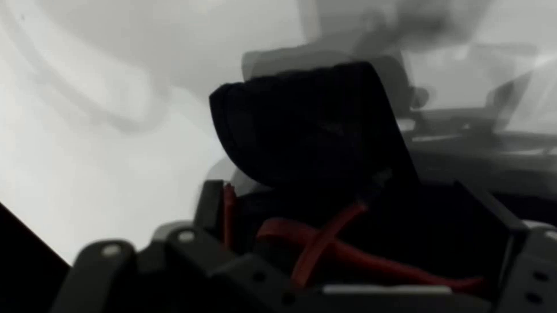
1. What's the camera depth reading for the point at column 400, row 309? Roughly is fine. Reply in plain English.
About 9 centimetres from the camera.
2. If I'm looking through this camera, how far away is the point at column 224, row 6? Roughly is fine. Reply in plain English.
That's 18 centimetres.
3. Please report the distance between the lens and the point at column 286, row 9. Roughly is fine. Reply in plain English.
It's about 18 centimetres away.
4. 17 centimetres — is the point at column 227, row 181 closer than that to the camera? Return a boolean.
false
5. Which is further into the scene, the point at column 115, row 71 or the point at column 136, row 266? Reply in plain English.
Farther: the point at column 115, row 71
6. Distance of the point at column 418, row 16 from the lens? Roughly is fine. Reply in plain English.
It's roughly 17 centimetres from the lens.
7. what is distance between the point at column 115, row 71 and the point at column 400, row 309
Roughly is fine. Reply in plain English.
My estimate is 19 centimetres.
